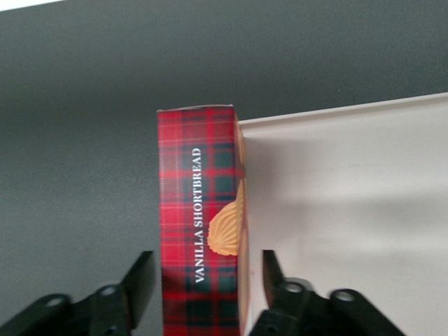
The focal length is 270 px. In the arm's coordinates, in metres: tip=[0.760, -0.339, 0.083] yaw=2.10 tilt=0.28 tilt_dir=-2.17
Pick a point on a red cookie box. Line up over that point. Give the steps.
Red cookie box: at (199, 224)
Spot straight below the gripper: (205, 258)
Offset right in the image ≈ 0.003 m
Offset up in the image ≈ 0.024 m
Image right, in the arm's axes = (cos(yaw), sin(yaw)) = (cos(2.10), sin(2.10)) = (-0.505, 0.863)
Image up, in the arm's axes = (-sin(yaw), cos(yaw)) = (-0.863, -0.505)
Move = offset right × image right + offset up × image up = 0.003 × (-0.505, 0.863) + 0.024 × (-0.863, -0.505) = (-0.022, -0.010) m
Goal = tip + move = (0.760, -0.339) + (-0.022, -0.010) = (0.738, -0.349) m
Distance to move = √((-0.022)² + (-0.010)²) = 0.024 m
Lined up to begin with (within 0.02 m)? 0.024 ≥ 0.02, so no
